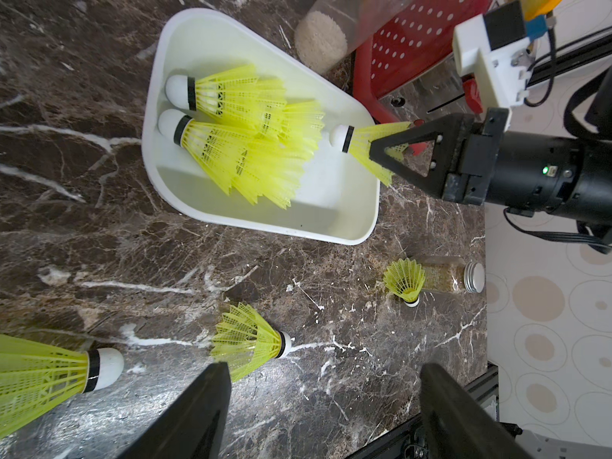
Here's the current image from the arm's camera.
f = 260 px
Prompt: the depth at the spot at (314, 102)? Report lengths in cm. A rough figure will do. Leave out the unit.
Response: 29

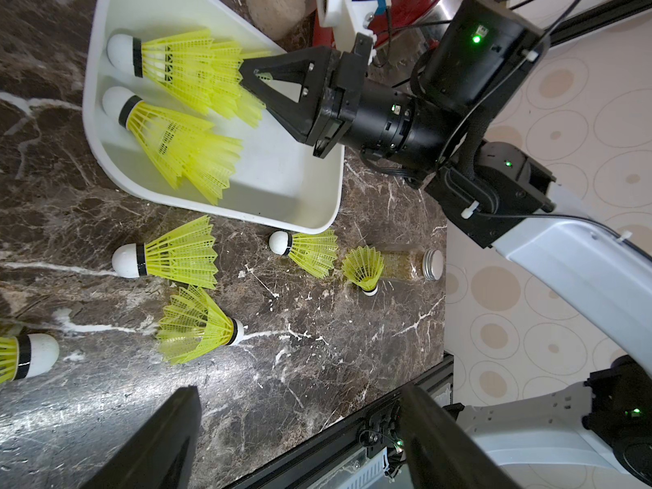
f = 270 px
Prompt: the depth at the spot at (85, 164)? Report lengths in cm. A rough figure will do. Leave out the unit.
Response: 20

